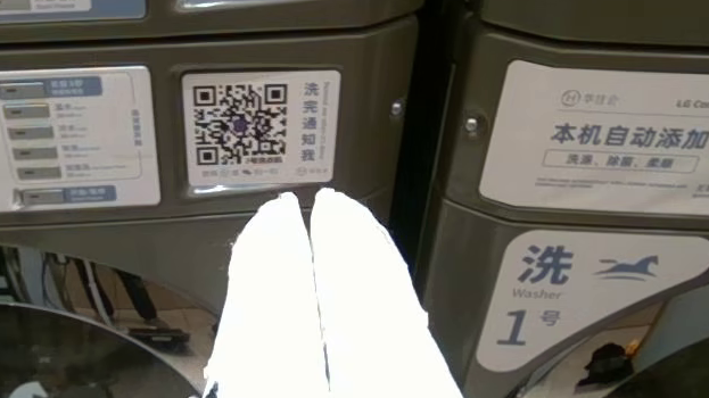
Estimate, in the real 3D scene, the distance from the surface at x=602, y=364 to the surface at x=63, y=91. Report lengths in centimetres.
Around 48.3 cm, point to point.
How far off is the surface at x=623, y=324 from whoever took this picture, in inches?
About 24.3 in from the camera.
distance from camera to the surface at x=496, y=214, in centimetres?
It's about 54.9 cm away.
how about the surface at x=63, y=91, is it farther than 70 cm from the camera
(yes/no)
no
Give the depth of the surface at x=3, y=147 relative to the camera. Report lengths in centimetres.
I'd say 45.8 cm.
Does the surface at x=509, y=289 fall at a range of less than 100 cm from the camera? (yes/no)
yes
